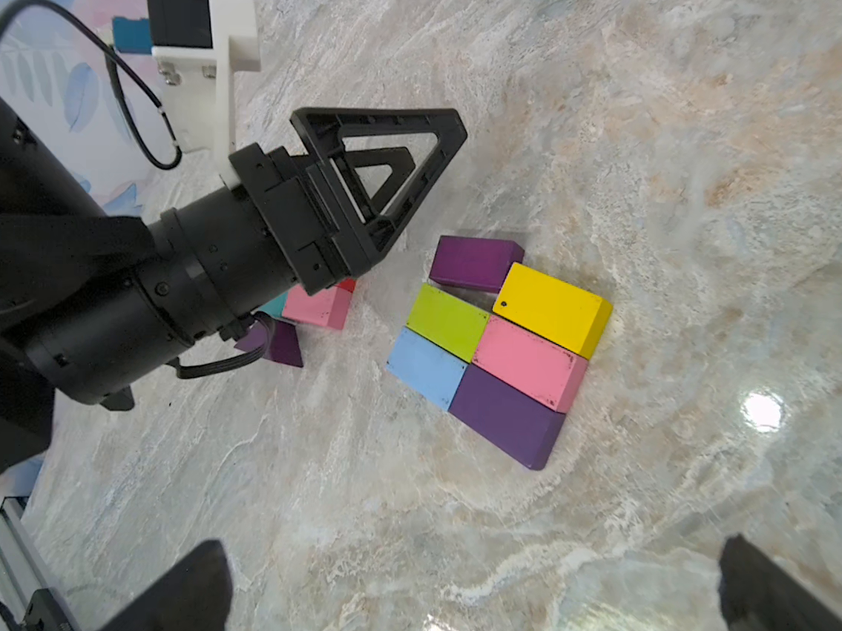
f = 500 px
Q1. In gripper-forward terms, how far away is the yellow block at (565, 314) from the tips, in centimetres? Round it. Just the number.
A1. 17

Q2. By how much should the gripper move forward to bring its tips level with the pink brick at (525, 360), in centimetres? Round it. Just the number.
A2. 16

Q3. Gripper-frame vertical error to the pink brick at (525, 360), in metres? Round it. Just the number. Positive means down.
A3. 0.07

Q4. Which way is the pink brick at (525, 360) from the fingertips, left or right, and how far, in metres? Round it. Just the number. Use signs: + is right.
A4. 0.02

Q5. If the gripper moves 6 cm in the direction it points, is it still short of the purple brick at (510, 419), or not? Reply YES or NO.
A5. YES

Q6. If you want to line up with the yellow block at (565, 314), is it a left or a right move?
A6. right

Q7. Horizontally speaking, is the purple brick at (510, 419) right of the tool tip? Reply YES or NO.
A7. YES

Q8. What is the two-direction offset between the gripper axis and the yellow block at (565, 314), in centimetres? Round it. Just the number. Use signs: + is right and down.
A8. [4, 4]

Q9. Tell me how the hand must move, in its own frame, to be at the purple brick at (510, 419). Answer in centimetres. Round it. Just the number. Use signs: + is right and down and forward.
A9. [1, 9, 14]

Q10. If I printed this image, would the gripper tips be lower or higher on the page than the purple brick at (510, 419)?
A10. lower

